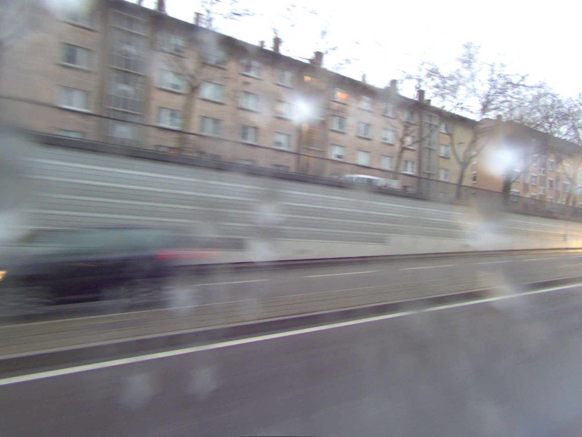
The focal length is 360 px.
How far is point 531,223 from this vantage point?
1068 inches

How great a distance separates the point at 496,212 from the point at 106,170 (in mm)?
23770

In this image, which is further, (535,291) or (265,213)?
(265,213)

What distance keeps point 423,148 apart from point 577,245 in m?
17.0

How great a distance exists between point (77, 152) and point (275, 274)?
8.53 metres

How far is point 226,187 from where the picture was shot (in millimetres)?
14247

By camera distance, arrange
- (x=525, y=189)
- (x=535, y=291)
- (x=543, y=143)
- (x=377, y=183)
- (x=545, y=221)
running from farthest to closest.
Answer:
(x=525, y=189)
(x=543, y=143)
(x=545, y=221)
(x=377, y=183)
(x=535, y=291)

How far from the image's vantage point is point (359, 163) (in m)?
36.6

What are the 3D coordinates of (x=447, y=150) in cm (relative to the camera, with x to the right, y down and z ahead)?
(1894, -795, 4422)

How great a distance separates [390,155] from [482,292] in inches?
1318

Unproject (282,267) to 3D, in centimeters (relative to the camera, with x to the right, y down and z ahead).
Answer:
(-38, 202, 1544)

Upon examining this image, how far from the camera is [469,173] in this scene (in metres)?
46.3

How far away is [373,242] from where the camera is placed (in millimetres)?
18457

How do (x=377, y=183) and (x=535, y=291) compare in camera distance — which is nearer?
(x=535, y=291)

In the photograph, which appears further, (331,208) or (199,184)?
(331,208)

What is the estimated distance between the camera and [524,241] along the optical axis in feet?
86.4

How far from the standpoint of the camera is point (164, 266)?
6588 millimetres

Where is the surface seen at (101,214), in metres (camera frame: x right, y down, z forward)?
(-6.37, -0.13, 11.84)

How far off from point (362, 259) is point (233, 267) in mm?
11363

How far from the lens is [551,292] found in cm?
821

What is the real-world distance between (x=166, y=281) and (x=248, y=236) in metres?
8.31

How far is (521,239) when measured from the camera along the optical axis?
26.1 meters

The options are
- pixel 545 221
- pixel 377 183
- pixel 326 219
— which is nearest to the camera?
pixel 326 219
